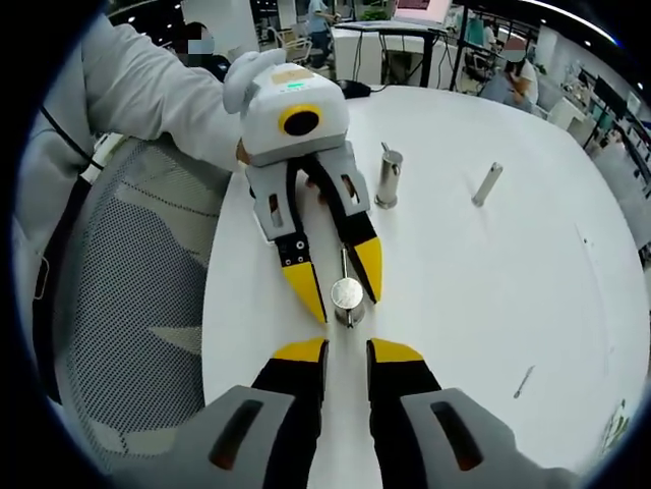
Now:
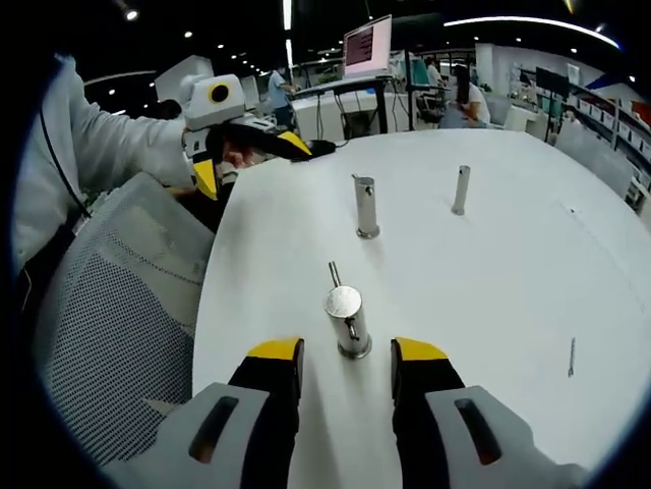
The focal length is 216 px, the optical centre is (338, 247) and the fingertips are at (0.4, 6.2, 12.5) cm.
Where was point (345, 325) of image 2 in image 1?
[344, 310]
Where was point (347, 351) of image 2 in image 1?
[342, 319]
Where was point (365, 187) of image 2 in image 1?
[392, 164]
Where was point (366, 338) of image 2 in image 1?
[361, 311]
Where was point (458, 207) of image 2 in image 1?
[479, 198]
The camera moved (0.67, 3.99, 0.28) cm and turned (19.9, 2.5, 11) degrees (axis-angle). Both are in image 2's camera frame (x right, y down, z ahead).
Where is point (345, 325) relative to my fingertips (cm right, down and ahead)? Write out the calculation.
Match in image 1: (344, 310)
Lens distortion: small
Without the rotation = (344, 310) rotated by (-19.9, -2.5, -11) degrees = (357, 402)
Parallax in y = 402 - 325 = 77 px
Pixels from centre = 402 - 247 = 155 px
Depth = (focal length * move down - pixels from centre * move ahead) / parallax = (216 * 3.99 - 155 * 0.28) / 77 = (861.84 - 43.4) / 77 = 818.44 / 77 = 10.6 cm
Right of the camera: about 0.4 cm
Down from the camera: about 4.0 cm
Offset = (right, down, depth) - fingertips = (0.4, 4.0, 10.6) - (0.4, 6.2, 12.5) = (0.0, -2.2, -1.9) cm
Between the fingers? no
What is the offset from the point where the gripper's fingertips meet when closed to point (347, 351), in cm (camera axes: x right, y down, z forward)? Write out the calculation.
Match in image 1: (342, 319)
Lens distortion: too large to triangulate
Estimated depth: about 13.9 cm
Right of the camera: about 0.7 cm
Down from the camera: about 7.3 cm
Offset = (right, down, depth) - fingertips = (0.7, 7.3, 13.9) - (0.4, 6.2, 12.5) = (0.3, 1.1, 1.4) cm
Between the fingers? maybe
